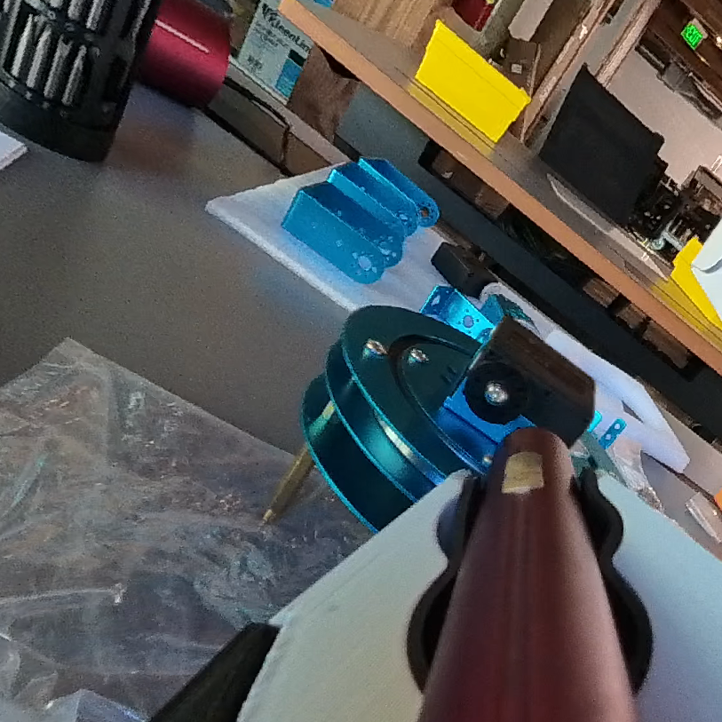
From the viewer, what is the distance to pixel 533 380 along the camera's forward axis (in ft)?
0.708

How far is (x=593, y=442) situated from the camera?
276mm

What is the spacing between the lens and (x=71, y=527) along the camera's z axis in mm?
213

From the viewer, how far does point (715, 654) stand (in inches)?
2.91

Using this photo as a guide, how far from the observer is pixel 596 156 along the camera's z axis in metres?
2.306

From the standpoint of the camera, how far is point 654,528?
0.102 meters

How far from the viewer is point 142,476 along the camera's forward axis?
247mm

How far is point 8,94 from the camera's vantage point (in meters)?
0.413

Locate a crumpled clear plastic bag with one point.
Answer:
[11,556]

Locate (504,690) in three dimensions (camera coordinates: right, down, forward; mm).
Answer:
(14, 31, 63)

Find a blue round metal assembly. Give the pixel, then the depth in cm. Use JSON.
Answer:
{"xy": [398, 427], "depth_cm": 20.1}
